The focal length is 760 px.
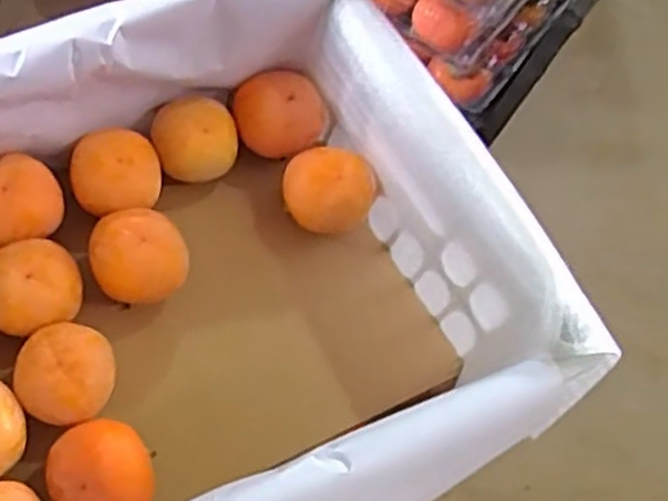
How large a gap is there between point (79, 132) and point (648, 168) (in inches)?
21.99

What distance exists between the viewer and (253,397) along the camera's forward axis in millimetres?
466

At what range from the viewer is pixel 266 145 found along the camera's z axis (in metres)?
0.525

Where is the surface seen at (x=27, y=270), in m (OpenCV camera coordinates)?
(-0.180, 0.012, 0.418)

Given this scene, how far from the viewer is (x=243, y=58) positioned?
49.1cm

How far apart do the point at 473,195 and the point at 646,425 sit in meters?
0.332

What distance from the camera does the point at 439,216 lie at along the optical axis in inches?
18.65

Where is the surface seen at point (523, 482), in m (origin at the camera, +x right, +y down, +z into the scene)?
(0.137, 0.177, 0.622)

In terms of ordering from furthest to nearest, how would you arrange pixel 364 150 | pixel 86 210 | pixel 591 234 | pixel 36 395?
pixel 591 234 → pixel 364 150 → pixel 86 210 → pixel 36 395

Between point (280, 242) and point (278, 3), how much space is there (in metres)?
0.154

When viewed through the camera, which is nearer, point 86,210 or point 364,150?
point 86,210

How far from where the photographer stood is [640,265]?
73.1 cm

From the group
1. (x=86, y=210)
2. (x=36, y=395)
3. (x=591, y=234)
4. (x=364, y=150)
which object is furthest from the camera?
(x=591, y=234)

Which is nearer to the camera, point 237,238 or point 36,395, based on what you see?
point 36,395

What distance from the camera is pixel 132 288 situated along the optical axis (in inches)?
17.46

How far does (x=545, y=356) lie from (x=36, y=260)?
28.1cm

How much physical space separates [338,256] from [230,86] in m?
0.137

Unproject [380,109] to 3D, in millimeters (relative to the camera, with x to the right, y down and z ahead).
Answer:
(25, -85, 473)

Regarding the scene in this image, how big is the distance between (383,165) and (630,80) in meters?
0.441

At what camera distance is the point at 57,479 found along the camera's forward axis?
38.2cm

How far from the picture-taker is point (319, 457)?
1.160 ft

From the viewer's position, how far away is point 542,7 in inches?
31.34
